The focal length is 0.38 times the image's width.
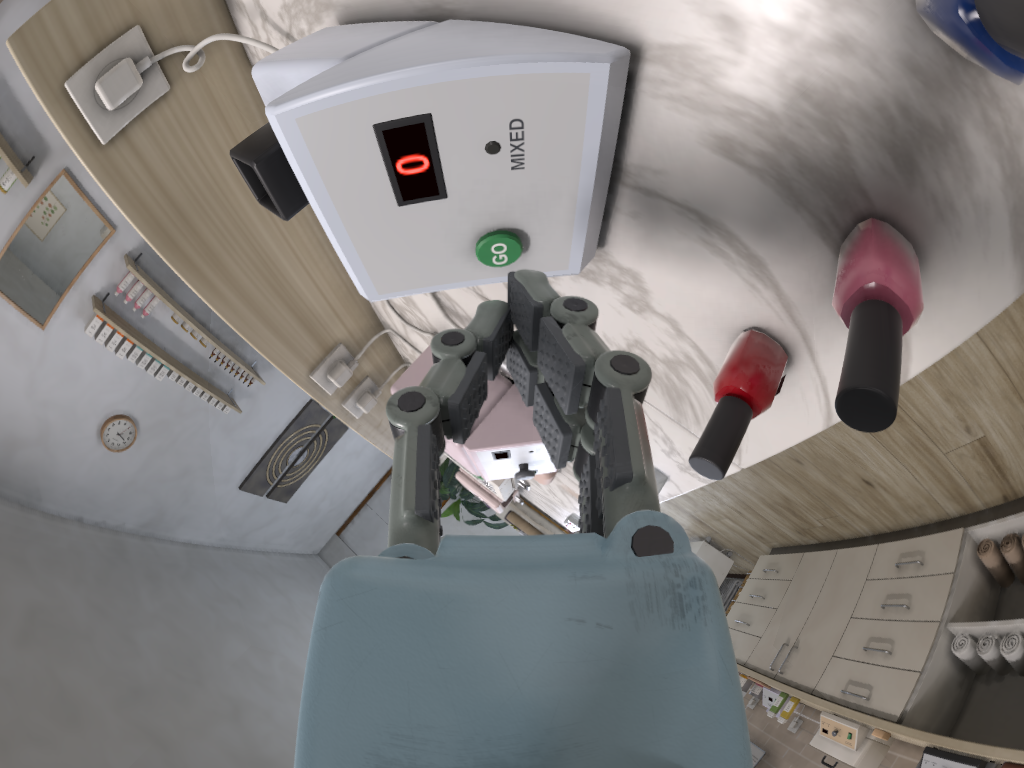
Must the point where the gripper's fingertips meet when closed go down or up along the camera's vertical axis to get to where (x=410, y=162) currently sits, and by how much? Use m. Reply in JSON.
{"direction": "up", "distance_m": 0.061}

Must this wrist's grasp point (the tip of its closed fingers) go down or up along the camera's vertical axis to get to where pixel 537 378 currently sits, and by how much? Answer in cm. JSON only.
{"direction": "down", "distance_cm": 1.8}

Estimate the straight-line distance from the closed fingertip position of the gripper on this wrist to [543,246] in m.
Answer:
0.06

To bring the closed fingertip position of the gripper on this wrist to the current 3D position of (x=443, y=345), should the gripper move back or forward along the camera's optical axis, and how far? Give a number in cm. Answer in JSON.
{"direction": "back", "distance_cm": 2.4}

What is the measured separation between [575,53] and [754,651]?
2.39 metres

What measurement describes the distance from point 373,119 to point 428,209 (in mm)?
47

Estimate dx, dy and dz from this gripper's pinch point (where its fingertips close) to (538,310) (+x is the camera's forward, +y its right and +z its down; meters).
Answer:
(-0.027, 0.009, -0.002)

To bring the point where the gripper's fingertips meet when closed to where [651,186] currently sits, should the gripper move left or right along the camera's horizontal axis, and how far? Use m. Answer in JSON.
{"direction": "right", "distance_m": 0.064}

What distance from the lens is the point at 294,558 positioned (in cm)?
445.2

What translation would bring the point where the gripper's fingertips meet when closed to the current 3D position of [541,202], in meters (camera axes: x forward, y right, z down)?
(0.006, 0.013, -0.056)

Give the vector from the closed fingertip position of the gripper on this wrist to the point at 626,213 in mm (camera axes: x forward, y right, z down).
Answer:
(29, 57, -65)

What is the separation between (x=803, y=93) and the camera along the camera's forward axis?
74 mm

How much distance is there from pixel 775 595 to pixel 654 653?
246.0cm

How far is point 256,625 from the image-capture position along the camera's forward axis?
99.72 inches

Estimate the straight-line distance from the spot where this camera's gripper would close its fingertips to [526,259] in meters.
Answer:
0.06

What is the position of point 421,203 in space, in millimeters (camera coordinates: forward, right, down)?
(142, -37, -73)

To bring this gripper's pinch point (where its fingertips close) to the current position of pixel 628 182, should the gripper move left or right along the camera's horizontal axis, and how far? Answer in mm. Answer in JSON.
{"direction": "right", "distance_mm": 55}

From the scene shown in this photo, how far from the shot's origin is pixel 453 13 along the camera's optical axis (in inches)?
4.84

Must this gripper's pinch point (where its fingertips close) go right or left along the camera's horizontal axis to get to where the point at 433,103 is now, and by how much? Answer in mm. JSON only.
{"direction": "left", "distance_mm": 25}

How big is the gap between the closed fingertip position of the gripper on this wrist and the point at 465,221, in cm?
5.4
